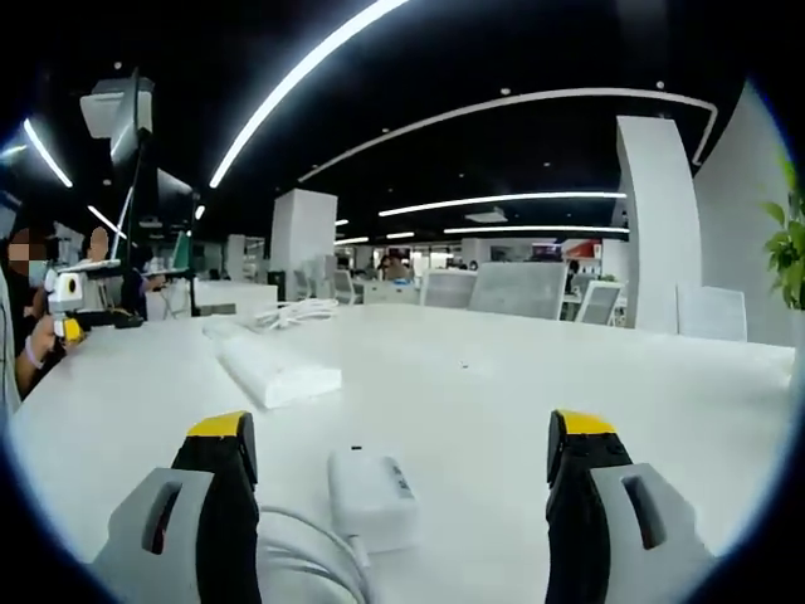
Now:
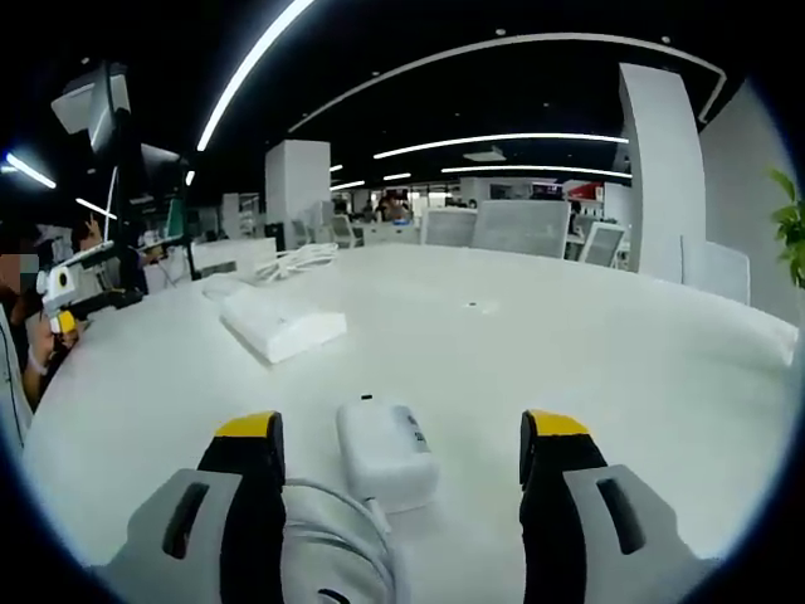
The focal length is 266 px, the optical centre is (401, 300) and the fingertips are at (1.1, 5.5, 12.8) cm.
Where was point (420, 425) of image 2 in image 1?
[404, 475]
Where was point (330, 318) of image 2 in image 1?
[325, 373]
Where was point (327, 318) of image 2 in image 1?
[323, 373]
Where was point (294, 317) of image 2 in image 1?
[291, 368]
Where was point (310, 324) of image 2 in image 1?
[305, 376]
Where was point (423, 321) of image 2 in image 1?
[415, 381]
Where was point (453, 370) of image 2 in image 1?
[442, 428]
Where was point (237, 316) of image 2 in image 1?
[234, 358]
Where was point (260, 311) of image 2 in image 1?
[258, 357]
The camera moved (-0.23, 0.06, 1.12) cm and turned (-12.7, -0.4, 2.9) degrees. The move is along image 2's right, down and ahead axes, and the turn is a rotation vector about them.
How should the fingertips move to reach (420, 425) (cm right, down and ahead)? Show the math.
Match in image 1: (404, 475)
Lens distortion: too large to triangulate
Depth ≈ 15.2 cm
Right of the camera ≈ 1.1 cm
Down from the camera ≈ 7.7 cm
Offset = (right, down, depth) - fingertips = (1.1, 7.7, 15.2) - (1.1, 5.5, 12.8) = (0.0, 2.2, 2.4) cm
Between the fingers? no
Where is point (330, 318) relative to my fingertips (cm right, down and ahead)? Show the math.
Match in image 1: (325, 373)
Lens distortion: small
Corrected for the turn = (325, 373) rotated by (12.7, 0.4, -2.9) degrees = (332, 316)
Disparity in x = 332 - 330 = 2 px, too small to triangulate
Depth ≈ 25.3 cm
Right of the camera ≈ -7.0 cm
Down from the camera ≈ 1.8 cm
Offset = (right, down, depth) - fingertips = (-7.0, 1.8, 25.3) - (1.1, 5.5, 12.8) = (-8.1, -3.7, 12.5) cm
Between the fingers? no
